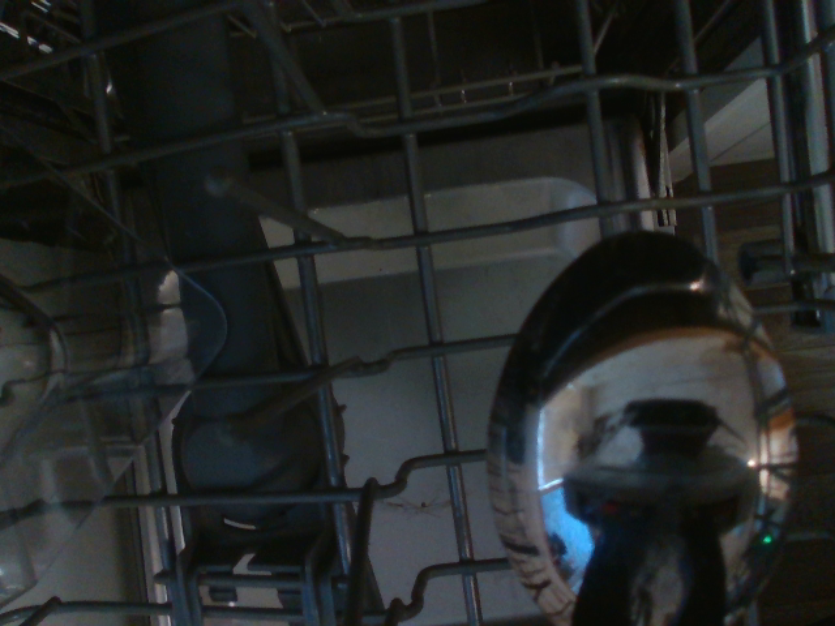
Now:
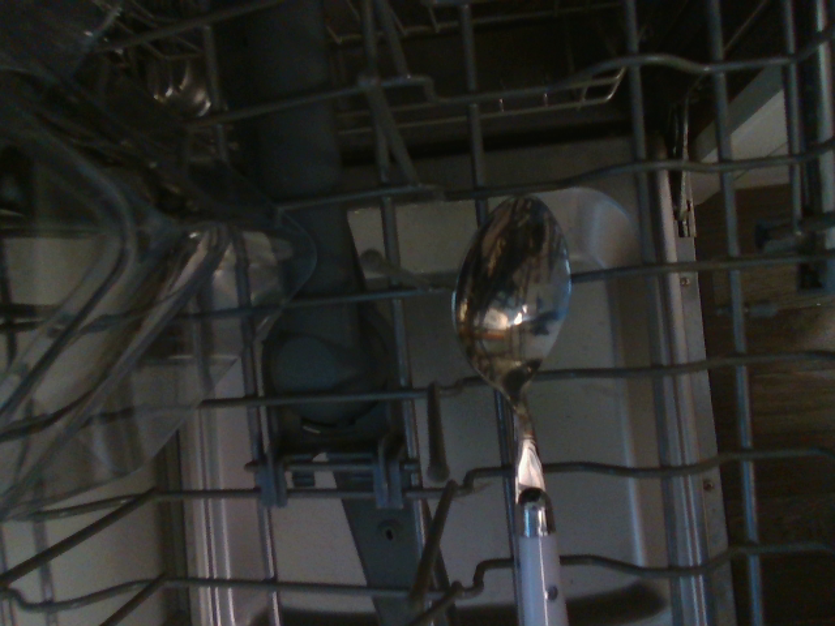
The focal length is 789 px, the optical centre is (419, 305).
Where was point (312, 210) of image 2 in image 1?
[219, 273]
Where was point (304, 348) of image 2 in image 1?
[217, 437]
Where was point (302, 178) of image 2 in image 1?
[205, 233]
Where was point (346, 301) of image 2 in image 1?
[262, 385]
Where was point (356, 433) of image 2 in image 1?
[287, 527]
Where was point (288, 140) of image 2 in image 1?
[186, 188]
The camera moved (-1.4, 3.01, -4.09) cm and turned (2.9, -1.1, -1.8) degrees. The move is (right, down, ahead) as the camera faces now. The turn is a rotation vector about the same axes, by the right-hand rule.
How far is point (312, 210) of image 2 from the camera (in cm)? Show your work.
Same point in image 1: (219, 273)
Lens distortion: small
With the camera's turn undone = (219, 273) rotated by (-2.9, 1.1, 1.8) degrees = (236, 307)
Parallax in y = 307 - 210 = 97 px
Pixels from centre = 307 - 305 = 2 px
Depth = (focal length · move down - pixels from centre · move ahead) / parallax = (789 · 3.01 - 2 · (-4.09)) / 97 = (2374.89 - (-8.18)) / 97 = 2383.07 / 97 = 24.6 cm
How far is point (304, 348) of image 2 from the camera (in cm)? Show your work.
Same point in image 1: (217, 437)
Lens distortion: small
With the camera's turn undone = (217, 437) rotated by (-2.9, 1.1, 1.8) degrees = (227, 471)
Parallax in y = 471 - 348 = 123 px
Pixels from centre = 471 - 305 = 166 px
Depth = (focal length · move down - pixels from centre · move ahead) / parallax = (789 · 3.01 - 166 · (-4.09)) / 123 = (2374.89 - (-678.94)) / 123 = 3053.83 / 123 = 24.8 cm
